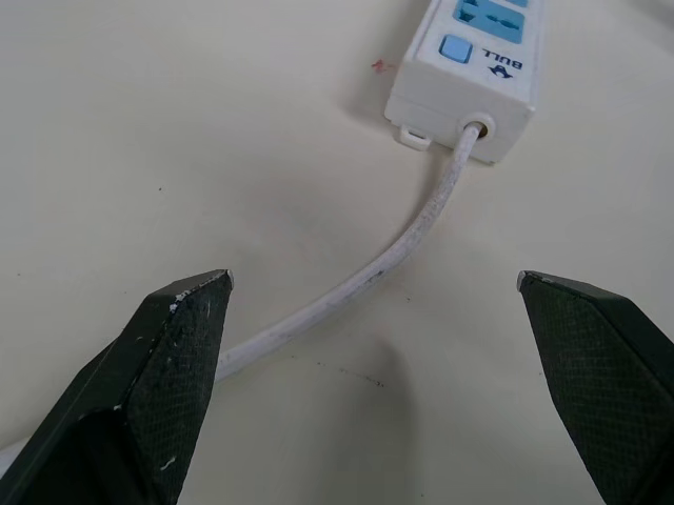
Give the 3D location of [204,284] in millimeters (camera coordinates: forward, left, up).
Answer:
(83, 26, -6)

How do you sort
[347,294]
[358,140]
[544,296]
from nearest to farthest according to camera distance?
1. [544,296]
2. [347,294]
3. [358,140]

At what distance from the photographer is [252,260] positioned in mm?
132

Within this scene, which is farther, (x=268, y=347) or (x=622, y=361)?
(x=268, y=347)

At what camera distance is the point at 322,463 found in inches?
4.14

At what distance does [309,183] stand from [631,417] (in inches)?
4.68

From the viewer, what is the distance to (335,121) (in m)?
0.176

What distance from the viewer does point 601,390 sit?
0.070 meters

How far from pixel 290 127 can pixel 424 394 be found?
0.370ft

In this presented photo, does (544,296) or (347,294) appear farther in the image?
(347,294)

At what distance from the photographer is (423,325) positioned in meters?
0.130

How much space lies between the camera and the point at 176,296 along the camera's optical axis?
0.241 feet

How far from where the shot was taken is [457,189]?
166 mm

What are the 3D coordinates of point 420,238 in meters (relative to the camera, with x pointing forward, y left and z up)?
(0.144, -0.029, 0.006)

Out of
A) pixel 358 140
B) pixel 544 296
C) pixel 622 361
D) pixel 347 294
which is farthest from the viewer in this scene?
pixel 358 140

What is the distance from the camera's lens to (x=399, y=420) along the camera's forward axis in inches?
4.55

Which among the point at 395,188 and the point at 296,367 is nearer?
the point at 296,367

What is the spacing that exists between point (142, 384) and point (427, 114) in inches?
5.78

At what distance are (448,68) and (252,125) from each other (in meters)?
0.078

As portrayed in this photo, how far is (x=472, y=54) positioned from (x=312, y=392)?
0.465 feet

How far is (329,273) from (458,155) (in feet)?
0.234

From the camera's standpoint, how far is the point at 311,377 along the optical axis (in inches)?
4.56

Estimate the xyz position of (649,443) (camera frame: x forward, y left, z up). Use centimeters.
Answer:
(6.0, -4.6, -2.8)
